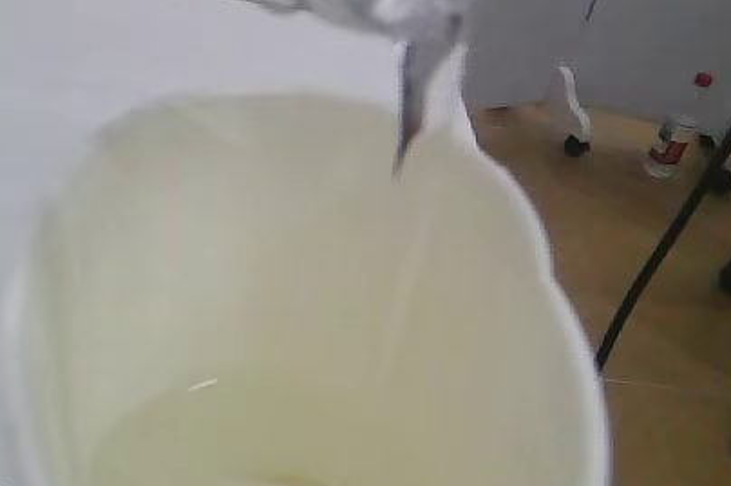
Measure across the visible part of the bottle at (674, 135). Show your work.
Actual size: about 23.8 cm
Edges: (651, 173), (711, 77)
Size in pixels = sqrt((711 - 651)^2 + (173 - 77)^2) = 113 px
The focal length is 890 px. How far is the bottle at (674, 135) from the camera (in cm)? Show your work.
Depth = focal length * actual size / size in pixels = 890 * 23.8 / 113 = 187.5 cm
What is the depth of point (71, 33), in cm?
43.6
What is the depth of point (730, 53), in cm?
191.2
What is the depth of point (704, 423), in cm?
130.6
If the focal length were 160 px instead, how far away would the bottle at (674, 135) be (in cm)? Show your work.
Depth = focal length * actual size / size in pixels = 160 * 23.8 / 113 = 33.7 cm
